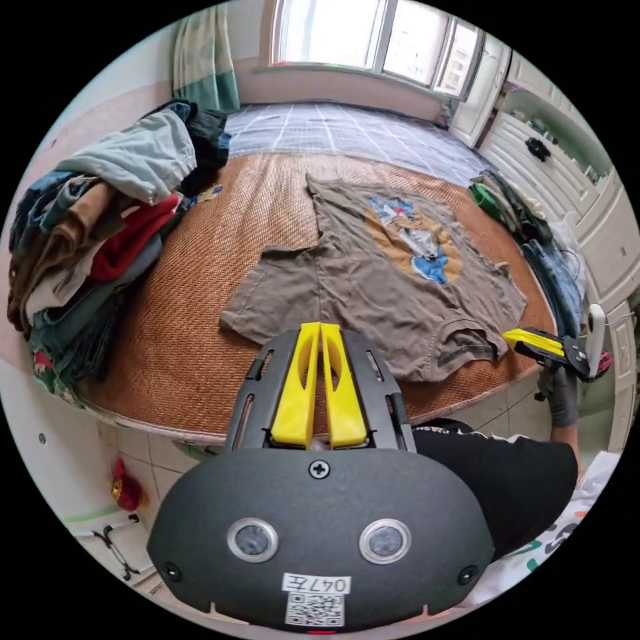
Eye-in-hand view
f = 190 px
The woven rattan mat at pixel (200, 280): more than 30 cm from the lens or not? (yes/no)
Yes.

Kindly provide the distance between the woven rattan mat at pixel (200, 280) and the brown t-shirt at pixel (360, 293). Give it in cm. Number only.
74.6

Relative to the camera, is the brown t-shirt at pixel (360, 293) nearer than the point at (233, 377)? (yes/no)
No.

